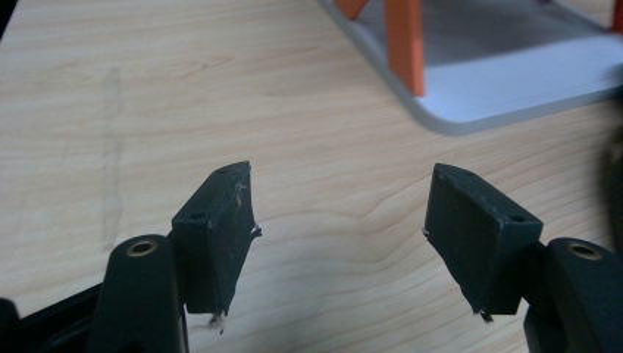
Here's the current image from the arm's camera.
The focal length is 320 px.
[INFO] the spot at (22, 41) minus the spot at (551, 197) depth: 6.8 cm
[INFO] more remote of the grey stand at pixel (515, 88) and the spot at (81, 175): The grey stand at pixel (515, 88)
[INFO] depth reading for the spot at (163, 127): 19.7 cm
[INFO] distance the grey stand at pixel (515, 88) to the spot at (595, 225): 11.1 cm
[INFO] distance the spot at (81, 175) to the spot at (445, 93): 23.2 cm
